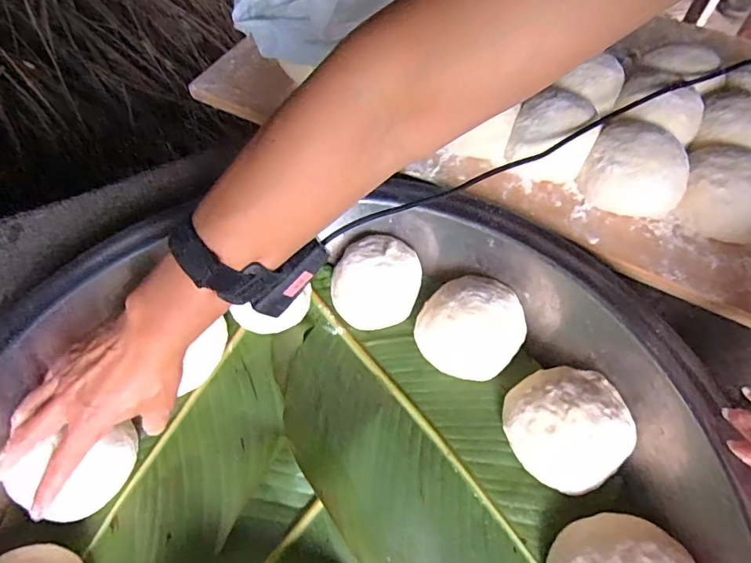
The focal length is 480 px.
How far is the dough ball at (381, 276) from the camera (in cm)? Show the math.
Endpoints: (376, 234), (376, 330)
True size ≈ 9.4 cm
Apparent size = 330 - 234 = 96 px
Distance from the camera = focal length × true size / apparent size = 480 × 9.4 / 96 = 47.0 cm
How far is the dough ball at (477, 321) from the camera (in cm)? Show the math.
Endpoints: (413, 329), (527, 328)
True size ≈ 10.6 cm
Apparent size = √((527 - 413)² + (329 - 328)²) = 114 px
Distance from the camera = focal length × true size / apparent size = 480 × 10.6 / 114 = 44.6 cm
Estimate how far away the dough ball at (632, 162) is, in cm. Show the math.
Endpoints: (575, 179), (688, 179)
True size ≈ 10.2 cm
Apparent size = 688 - 575 = 113 px
Distance from the camera = focal length × true size / apparent size = 480 × 10.2 / 113 = 43.3 cm
